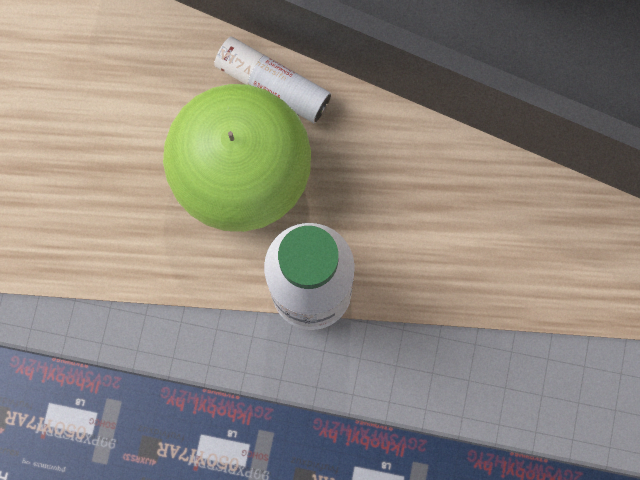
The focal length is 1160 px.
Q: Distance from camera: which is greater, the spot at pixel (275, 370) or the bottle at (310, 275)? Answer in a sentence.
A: The spot at pixel (275, 370) is further away.
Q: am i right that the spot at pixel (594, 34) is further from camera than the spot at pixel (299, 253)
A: Yes
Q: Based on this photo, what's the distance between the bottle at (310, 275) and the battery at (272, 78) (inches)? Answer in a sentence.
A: The distance is about 6.4 in.
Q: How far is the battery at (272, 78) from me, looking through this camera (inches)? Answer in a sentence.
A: It's 26.9 in away.
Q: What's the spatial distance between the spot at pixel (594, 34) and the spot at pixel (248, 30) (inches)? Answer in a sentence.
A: They're about 8.3 in apart.
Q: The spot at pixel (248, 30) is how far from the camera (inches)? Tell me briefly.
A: Roughly 27.9 in.
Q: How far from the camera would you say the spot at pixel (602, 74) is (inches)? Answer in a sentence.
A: That's 27.6 in.
